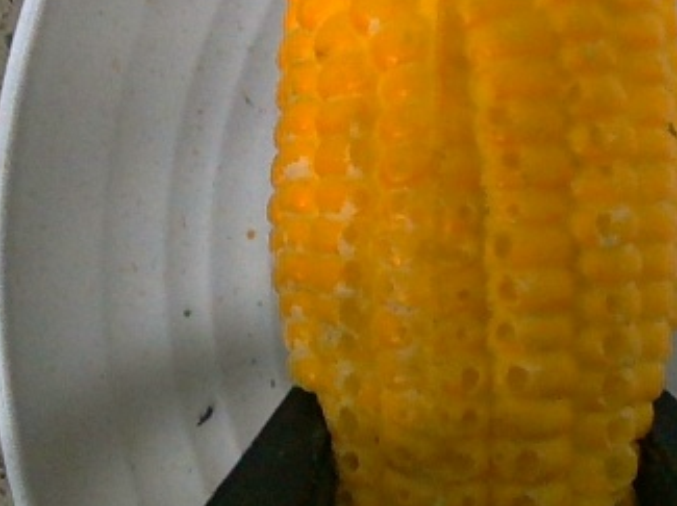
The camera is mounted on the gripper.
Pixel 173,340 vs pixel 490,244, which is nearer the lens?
pixel 490,244
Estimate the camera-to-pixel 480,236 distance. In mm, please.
Approximately 74 mm.
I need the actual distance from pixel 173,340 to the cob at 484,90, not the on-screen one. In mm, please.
Best guess: 67 mm.
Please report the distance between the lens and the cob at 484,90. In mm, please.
71 mm, roughly.
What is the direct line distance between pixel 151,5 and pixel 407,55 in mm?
They're about 48 mm apart.
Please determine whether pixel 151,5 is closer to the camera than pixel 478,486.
No.
